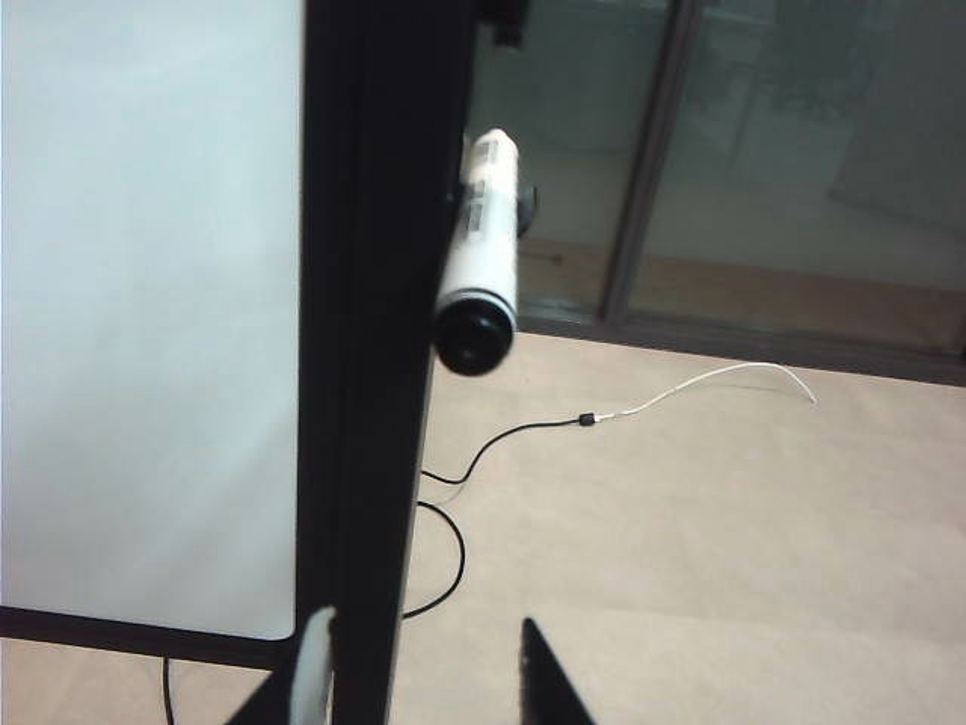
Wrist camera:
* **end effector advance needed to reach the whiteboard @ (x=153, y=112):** 10.6cm
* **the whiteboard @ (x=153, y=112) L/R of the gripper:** Left
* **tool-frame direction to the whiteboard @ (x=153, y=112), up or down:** Up
